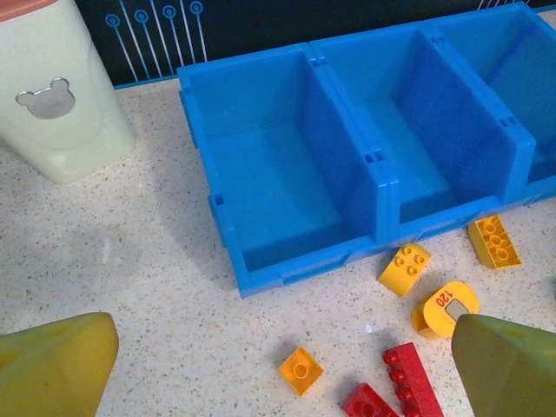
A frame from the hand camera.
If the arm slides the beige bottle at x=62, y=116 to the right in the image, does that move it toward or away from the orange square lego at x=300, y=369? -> toward
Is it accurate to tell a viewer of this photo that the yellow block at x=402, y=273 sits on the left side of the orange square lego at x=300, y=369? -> no
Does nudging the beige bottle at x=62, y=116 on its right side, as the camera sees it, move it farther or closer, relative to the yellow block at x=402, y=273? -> farther
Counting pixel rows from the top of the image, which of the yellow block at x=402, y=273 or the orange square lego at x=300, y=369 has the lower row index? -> the yellow block
